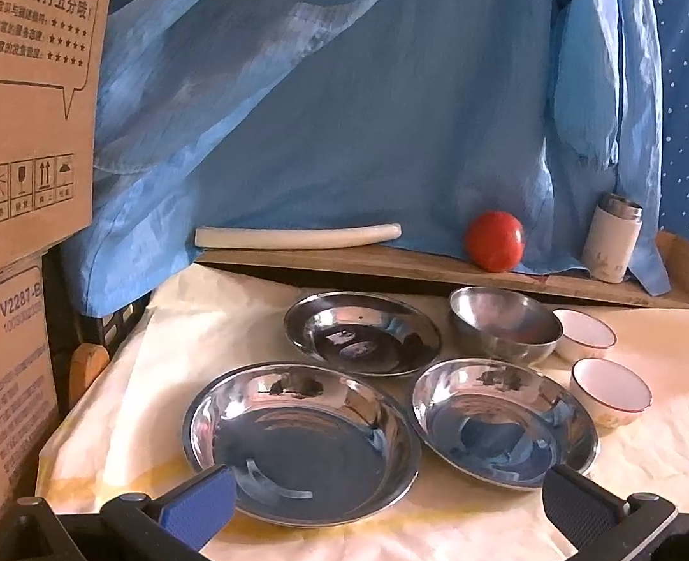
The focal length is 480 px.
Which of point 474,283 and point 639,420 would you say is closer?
point 639,420

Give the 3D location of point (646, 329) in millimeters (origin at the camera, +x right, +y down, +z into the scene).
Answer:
(408, 54, 553)

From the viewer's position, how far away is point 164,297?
499 millimetres

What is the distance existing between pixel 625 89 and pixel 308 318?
492 mm

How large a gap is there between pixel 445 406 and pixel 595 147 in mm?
310

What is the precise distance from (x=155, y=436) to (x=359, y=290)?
0.321 m

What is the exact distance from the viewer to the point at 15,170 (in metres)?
0.202

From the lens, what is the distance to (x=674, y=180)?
603 mm

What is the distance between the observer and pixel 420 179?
1.880 ft

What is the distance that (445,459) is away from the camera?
1.026 feet

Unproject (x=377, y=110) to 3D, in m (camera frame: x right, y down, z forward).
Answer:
(0.035, -0.199, 0.531)

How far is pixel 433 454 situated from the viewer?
347 mm

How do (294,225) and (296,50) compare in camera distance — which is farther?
(294,225)

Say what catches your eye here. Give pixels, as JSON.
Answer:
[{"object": "steel bowl", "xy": [504, 323]}]

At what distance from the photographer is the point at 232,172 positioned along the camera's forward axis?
502 mm

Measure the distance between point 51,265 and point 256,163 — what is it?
9.81 inches

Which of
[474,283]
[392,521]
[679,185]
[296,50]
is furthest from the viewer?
[679,185]

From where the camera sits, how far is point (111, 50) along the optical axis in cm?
28.1
